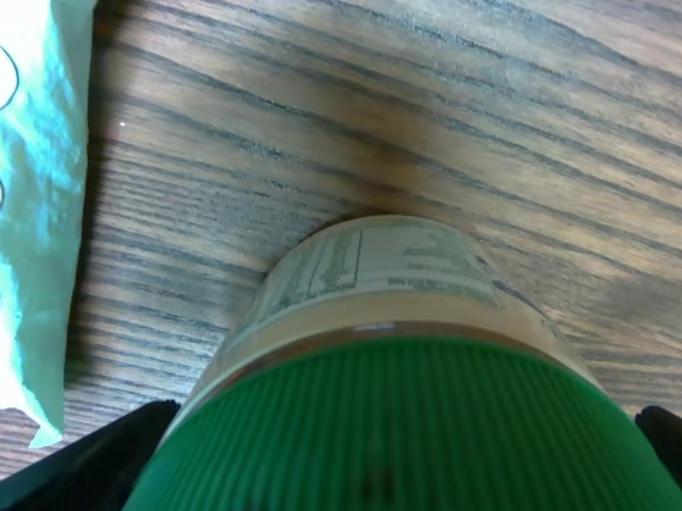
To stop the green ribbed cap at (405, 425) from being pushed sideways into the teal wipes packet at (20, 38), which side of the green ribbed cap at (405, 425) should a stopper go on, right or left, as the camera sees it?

left

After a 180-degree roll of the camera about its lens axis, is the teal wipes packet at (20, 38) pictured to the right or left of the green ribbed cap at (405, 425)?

right

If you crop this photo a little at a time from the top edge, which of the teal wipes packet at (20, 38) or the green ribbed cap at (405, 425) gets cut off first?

the teal wipes packet

